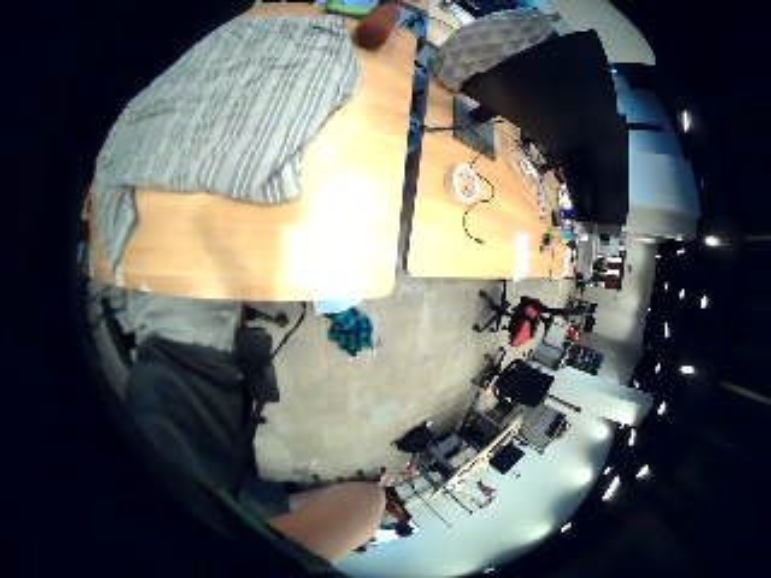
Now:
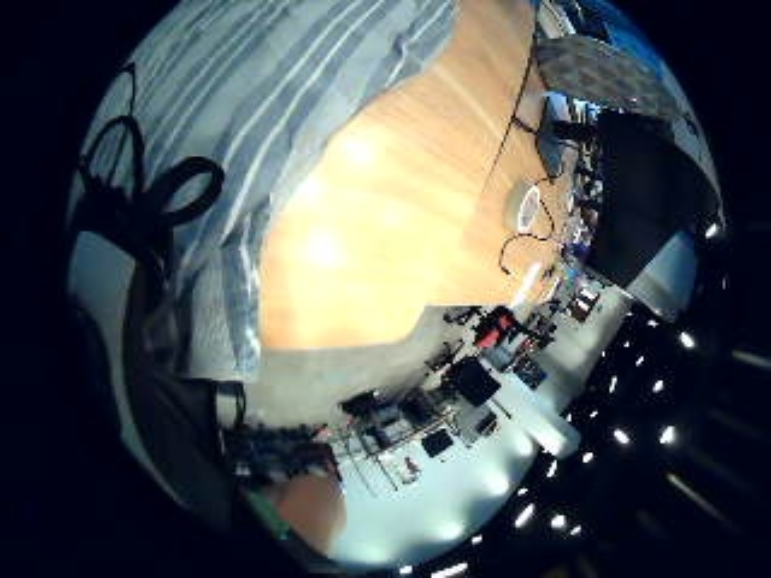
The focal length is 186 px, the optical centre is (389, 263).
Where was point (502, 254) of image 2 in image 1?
[465, 226]
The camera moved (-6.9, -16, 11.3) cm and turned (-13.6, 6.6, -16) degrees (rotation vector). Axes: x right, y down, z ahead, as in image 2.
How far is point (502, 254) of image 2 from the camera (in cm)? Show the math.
In image 1: (465, 226)
Lens distortion: too large to triangulate
Depth by eye ~ 41.6 cm
